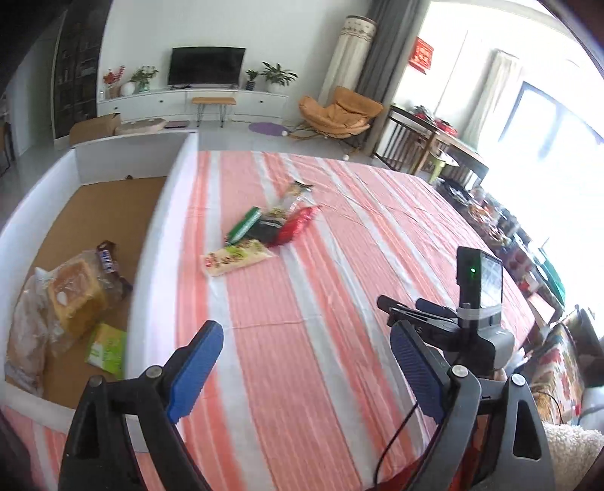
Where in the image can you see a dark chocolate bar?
(108, 259)

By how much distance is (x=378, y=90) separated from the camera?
6.537 feet

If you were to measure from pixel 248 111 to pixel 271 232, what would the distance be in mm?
2579

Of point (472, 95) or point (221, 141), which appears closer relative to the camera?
point (221, 141)

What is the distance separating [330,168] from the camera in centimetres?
60.3

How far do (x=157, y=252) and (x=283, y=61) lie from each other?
114.75 inches

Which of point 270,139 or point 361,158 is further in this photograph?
point 361,158

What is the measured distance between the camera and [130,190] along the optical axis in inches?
13.28

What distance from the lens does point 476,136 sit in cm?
220.8

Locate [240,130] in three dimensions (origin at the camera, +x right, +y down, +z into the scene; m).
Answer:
(-0.662, -1.320, 2.055)

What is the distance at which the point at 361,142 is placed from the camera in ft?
8.028

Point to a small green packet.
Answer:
[108, 349]

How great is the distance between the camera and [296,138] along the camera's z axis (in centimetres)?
216.0

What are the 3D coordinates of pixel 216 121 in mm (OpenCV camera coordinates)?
(-1004, -1573, 2160)

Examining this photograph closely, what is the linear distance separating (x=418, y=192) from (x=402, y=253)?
1.311ft

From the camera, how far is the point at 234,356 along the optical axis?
0.217 metres

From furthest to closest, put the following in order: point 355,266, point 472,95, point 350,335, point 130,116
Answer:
1. point 472,95
2. point 130,116
3. point 355,266
4. point 350,335

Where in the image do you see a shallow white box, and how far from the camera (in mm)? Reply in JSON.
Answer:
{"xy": [151, 234], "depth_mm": 167}

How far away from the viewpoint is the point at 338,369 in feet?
0.774

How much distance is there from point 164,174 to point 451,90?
3319mm
